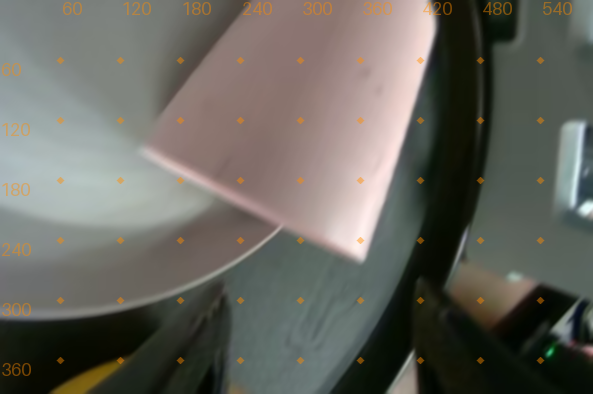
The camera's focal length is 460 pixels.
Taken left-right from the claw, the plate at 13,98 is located 91 mm left.
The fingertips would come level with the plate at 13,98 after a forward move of 55 mm.
